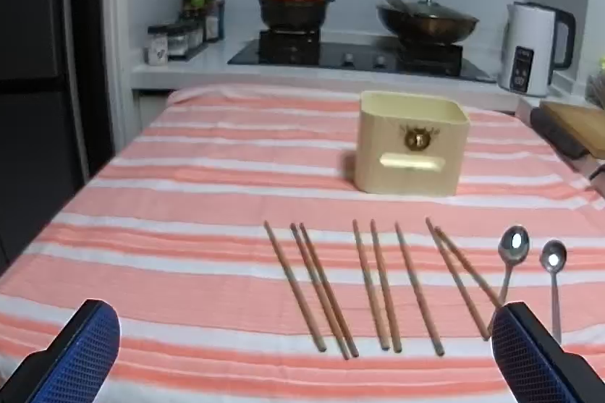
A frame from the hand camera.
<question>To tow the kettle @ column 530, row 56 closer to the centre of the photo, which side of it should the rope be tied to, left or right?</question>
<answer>Left</answer>
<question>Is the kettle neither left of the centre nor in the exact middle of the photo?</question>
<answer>Yes</answer>
